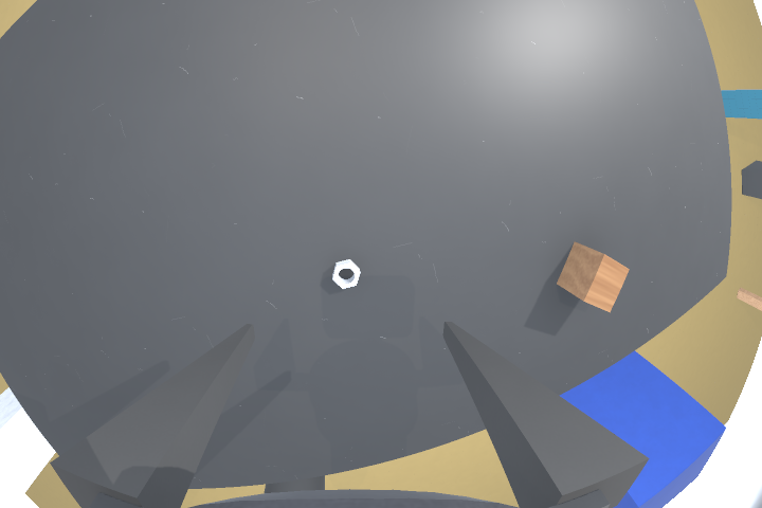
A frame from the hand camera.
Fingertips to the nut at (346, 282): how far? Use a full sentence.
The nut at (346, 282) sits 0.073m from the gripper's fingertips.
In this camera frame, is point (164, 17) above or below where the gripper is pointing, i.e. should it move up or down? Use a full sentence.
Seen from the hand camera, aiming at point (164, 17) calls for a shift up.
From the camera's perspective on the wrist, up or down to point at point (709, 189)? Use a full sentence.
In the camera picture, the vertical way to aim at point (709, 189) is up.
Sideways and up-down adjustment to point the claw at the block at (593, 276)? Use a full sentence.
Aiming the tool tip at the block at (593, 276) without moving forward requires 0.176m to the right and 0.009m up.
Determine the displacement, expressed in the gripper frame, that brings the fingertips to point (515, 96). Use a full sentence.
For the jaws to reach point (515, 96), they need to travel 0.116m to the right, 0.130m up and 0.078m forward.
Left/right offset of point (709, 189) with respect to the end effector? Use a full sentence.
The left-right offset of point (709, 189) with respect to the end effector is 0.419m to the right.
